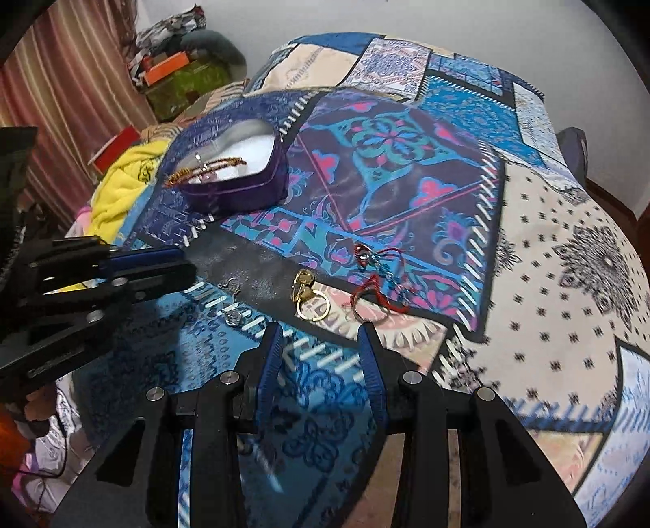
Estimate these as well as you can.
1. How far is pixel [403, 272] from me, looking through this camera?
15.2 cm
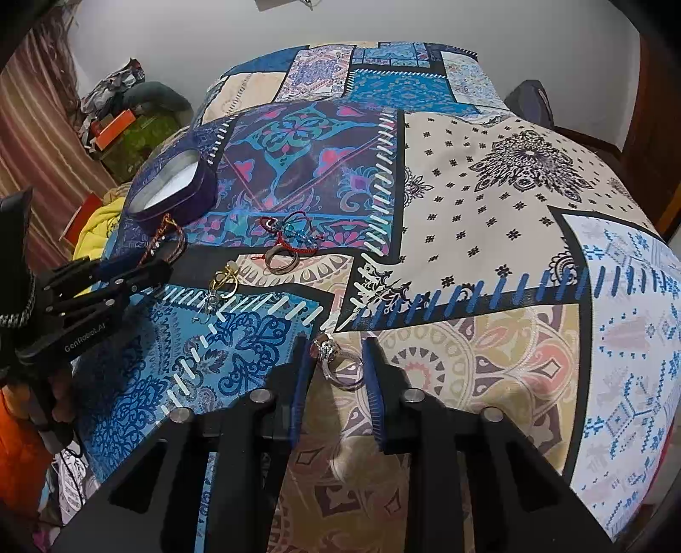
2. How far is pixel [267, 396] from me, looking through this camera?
7.6 cm
